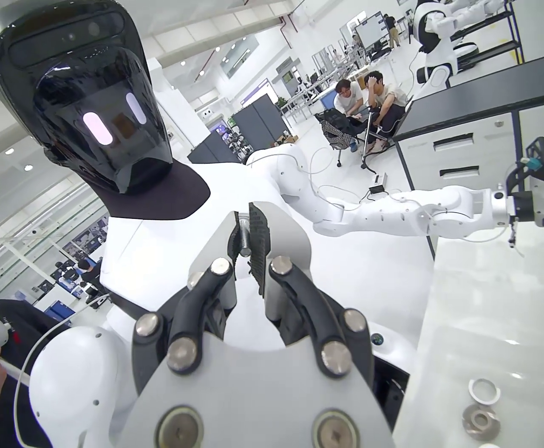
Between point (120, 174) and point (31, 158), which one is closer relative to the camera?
point (120, 174)

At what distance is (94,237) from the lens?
4.44 metres

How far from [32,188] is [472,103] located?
6.43 m

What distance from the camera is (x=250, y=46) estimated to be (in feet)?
18.92

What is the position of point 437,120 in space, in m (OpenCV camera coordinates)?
(0.621, -0.337, 0.661)

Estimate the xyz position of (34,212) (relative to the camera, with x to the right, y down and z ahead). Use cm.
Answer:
(-476.1, -9.4, 411.6)

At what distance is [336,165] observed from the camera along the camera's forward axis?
9.570 ft

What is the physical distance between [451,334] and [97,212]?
5827mm

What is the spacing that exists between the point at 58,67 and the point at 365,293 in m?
1.55

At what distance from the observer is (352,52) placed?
4.46m

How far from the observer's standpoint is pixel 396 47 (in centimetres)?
408.7

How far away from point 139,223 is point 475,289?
0.70 m

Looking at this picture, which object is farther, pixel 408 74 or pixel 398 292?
pixel 408 74

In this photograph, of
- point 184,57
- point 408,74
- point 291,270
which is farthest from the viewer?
point 184,57

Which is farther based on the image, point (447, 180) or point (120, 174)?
point (447, 180)

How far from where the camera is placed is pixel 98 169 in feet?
0.82

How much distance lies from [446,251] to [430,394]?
1.180 feet

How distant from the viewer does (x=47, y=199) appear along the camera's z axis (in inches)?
167.14

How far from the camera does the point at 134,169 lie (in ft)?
0.90

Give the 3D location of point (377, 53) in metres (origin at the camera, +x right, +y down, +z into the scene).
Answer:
(2.489, -3.474, 4.048)

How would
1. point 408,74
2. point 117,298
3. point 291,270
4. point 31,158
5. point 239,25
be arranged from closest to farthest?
point 291,270 → point 117,298 → point 408,74 → point 31,158 → point 239,25

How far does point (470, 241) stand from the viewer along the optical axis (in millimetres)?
509

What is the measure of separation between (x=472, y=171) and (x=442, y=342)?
2.088 feet
